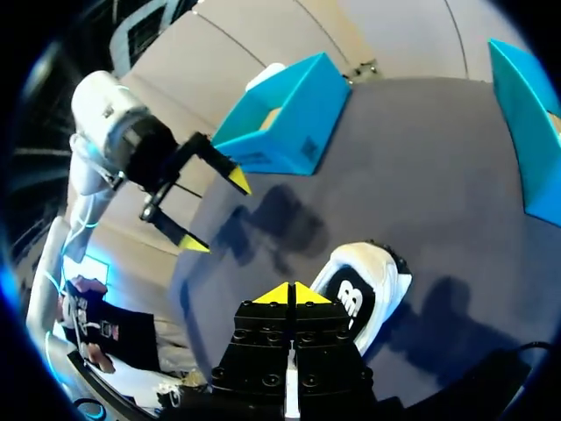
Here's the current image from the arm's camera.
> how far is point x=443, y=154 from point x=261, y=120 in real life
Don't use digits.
six hundred thirty millimetres
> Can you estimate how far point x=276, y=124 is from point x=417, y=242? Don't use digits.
two hundred eighty-four millimetres
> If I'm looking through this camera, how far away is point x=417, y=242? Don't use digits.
two hundred six millimetres
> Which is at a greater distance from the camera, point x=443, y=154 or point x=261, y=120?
point x=261, y=120
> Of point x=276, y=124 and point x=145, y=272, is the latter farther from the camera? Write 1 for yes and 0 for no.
1
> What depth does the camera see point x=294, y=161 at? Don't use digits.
three hundred fifty-four millimetres
